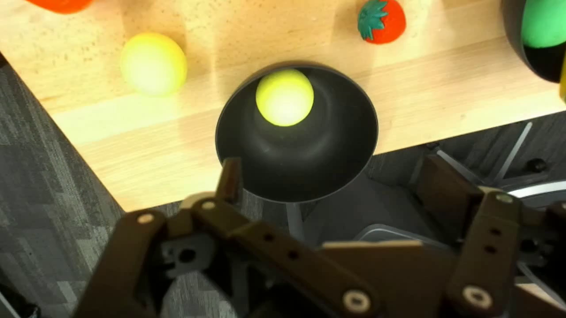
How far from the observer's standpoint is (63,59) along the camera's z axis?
330 mm

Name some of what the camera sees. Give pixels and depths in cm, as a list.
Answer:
- black bowl (305,177): 40.1 cm
- yellow ball (285,97): 31.4 cm
- small red fruit (390,23): 29.3 cm

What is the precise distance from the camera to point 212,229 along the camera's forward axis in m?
0.100

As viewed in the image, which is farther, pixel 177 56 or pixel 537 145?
pixel 537 145

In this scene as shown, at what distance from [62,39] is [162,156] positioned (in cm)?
16.1

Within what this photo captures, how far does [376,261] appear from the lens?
0.088m

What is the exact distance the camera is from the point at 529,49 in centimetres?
33.3

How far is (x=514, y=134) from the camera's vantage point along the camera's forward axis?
60.09 inches

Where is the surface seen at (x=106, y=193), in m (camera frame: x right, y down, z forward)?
(-0.836, 0.156, 1.530)

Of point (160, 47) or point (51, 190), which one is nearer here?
point (160, 47)

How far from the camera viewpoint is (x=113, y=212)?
160.4cm

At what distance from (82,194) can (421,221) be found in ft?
5.123

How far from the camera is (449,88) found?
15.14 inches

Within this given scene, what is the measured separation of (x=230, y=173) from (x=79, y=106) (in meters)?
0.314

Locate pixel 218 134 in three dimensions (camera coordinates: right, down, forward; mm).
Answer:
(-66, -26, 327)

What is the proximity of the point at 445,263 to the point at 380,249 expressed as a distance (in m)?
0.017

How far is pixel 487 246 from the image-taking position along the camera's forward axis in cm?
8.3

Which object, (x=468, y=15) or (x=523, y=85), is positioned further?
(x=523, y=85)
